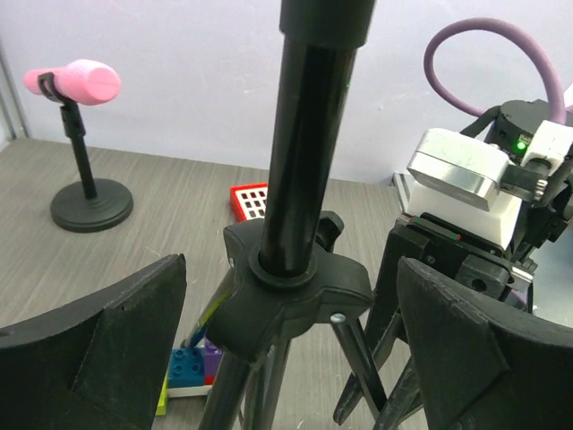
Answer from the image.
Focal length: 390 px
**From the camera, how far is the tripod hub @ [294, 286]?
1) 13.9 cm 2) 6.5 cm**
1)

**From the camera, how far is the pink microphone @ [74, 80]?
1) 20.6 cm 2) 38.2 cm**
2)

**Does the end effector need a leftward or rightward shift to align with the pink microphone @ [74, 80]?
1) left 2) right**
1)

